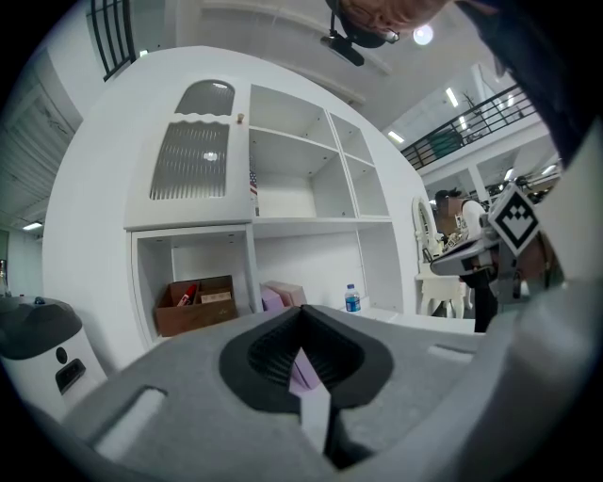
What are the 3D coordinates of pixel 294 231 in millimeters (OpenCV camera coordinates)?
(-27, -26, 538)

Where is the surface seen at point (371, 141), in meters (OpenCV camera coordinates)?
(0.756, -1.040, 1.266)

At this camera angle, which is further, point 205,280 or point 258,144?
point 258,144

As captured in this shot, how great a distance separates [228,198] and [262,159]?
1.097 ft

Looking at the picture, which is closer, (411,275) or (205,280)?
(205,280)

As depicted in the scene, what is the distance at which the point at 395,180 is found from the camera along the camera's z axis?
1302 mm

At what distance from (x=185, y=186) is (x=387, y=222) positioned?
809mm

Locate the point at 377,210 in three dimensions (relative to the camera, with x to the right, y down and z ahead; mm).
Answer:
(421, -153, 726)

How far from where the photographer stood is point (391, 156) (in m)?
1.428

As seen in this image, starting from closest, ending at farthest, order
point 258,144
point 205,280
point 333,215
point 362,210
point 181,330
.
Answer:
point 181,330 → point 205,280 → point 258,144 → point 333,215 → point 362,210

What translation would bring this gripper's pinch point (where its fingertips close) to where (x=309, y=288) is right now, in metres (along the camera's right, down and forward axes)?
(0.032, 0.198, 0.569)

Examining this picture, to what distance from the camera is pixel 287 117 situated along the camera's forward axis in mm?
619

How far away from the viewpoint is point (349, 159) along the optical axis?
61.2cm

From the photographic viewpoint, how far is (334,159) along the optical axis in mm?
588

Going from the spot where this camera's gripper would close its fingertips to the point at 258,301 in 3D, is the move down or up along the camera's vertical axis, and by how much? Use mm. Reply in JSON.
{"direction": "down", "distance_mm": 94}

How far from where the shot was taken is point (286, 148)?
19.57 inches

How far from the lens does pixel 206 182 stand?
0.284m

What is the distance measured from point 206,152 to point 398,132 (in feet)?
17.782

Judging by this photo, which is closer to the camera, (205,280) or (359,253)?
(205,280)

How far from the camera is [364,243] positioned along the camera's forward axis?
2.761 ft

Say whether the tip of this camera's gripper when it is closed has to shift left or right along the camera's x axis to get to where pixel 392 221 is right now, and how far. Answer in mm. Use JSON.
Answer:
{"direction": "right", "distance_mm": 476}

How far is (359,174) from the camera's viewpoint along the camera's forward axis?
768 mm

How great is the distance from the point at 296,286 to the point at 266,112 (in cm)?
80.6

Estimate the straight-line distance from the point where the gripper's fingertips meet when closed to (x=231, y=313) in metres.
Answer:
0.280

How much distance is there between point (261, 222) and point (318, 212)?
1.426 feet

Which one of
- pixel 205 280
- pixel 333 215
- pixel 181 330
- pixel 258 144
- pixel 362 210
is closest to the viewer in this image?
pixel 181 330

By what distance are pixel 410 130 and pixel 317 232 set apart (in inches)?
201.46
